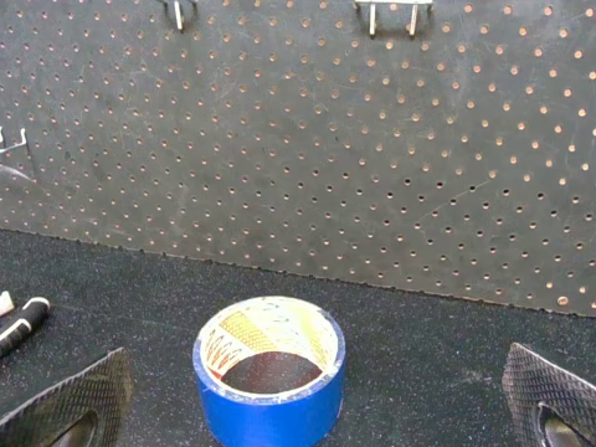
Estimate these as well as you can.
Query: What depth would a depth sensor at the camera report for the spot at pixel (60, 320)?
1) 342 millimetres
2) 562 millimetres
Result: 1)
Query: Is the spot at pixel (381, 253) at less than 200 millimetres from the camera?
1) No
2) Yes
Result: 1)
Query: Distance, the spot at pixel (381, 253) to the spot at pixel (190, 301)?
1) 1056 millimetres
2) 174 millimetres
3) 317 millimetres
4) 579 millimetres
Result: 2)
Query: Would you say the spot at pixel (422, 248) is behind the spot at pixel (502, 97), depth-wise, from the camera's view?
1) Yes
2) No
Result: 1)
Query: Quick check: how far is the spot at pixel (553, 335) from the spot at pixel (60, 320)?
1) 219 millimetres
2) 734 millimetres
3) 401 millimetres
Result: 3)
